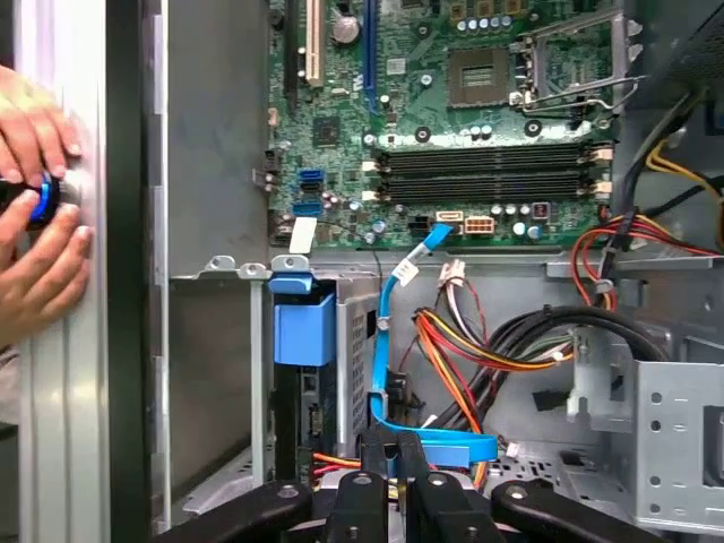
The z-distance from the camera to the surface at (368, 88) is 13 inches.
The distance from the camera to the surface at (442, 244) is 12 inches.
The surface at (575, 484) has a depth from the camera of 11 inches.
